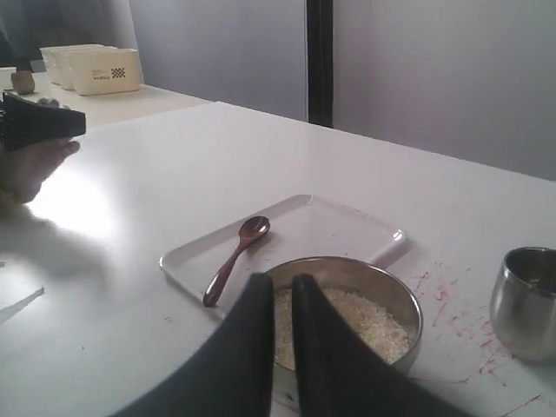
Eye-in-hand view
Which is the more faraway one, point column 453, row 198 or point column 35, row 35?
point column 35, row 35

depth of point column 81, row 195
Report lengths in m. Round it. Just the number.
0.7

How far would I have to move to get from point column 35, row 35 to point column 370, row 27 in a straight line, in m? Round it. Just the number.
2.6

What's the distance from my viewpoint to point column 370, row 27, in m? Round it. Just the number.
1.2

Distance from camera: which is greater, point column 404, row 324 or point column 271, row 49?
point column 271, row 49

How much distance separates the camera from point column 209, row 95, in m? Round it. Just the number.
2.1

Straight-line distance, point column 404, row 324 to point column 81, row 195, in m? Round it. Just the number.
0.6

